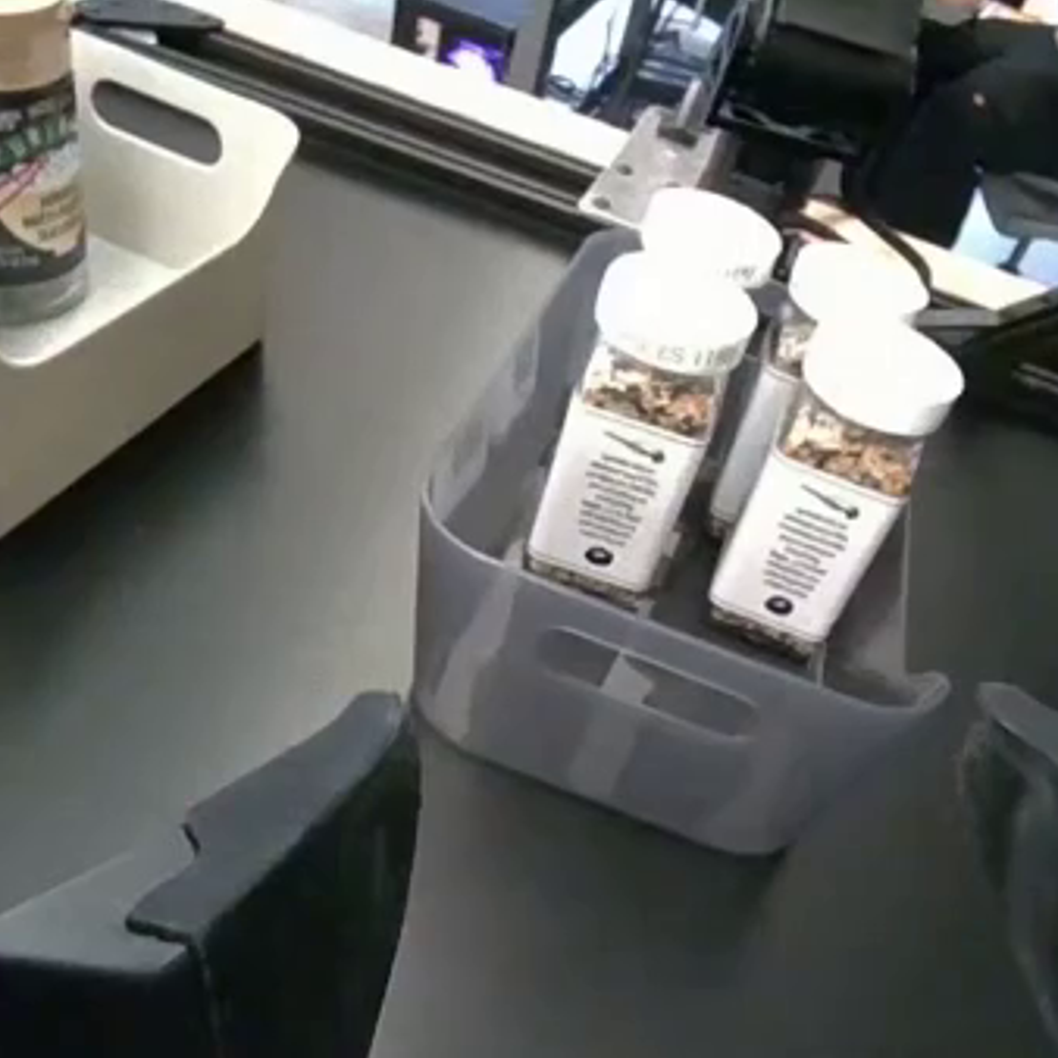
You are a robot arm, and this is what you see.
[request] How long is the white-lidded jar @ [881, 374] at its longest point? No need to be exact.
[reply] about 110 mm
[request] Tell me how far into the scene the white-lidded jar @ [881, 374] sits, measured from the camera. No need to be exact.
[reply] about 290 mm
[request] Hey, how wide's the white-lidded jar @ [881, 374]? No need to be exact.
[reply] about 40 mm
